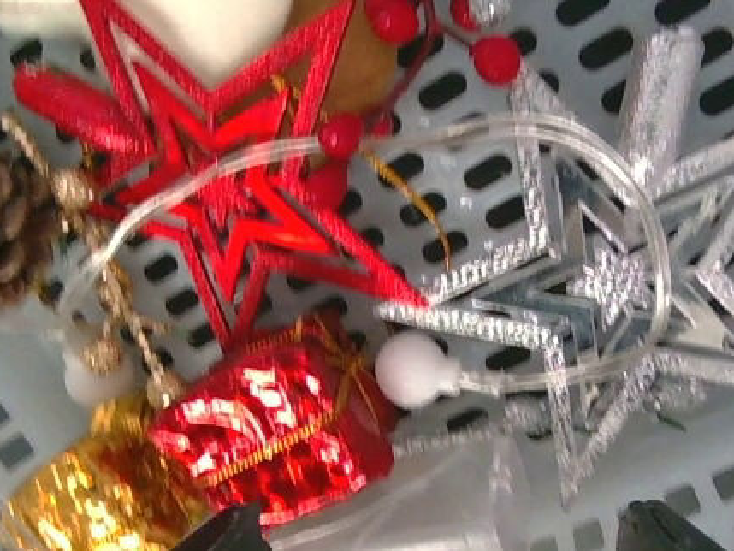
Query: Less than 30 cm from the camera: is that where the spot at (252, 401) is? Yes or no?
Result: yes
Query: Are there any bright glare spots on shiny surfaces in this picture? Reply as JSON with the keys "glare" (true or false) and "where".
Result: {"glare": true, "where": "on the shiny foil-wrapped decorations"}
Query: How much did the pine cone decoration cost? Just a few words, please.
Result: Can't tell from a photo.
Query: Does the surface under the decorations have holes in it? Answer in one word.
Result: Yes
Query: Where along the depth axis is the silver star at (639, 293), counting from the camera, in cm?
Result: 14.0 cm
Query: Looking at this photo, what's the depth of the red star at (223, 173), in cm?
Result: 14.2 cm
